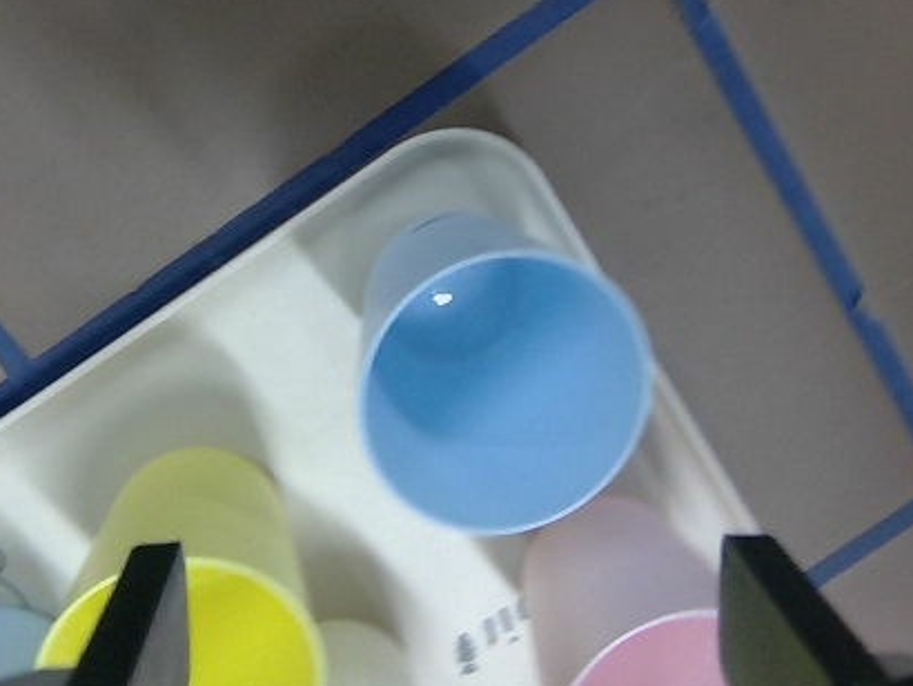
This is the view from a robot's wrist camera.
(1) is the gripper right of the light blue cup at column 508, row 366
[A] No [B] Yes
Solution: A
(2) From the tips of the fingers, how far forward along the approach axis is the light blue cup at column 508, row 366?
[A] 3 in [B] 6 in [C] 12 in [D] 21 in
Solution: B
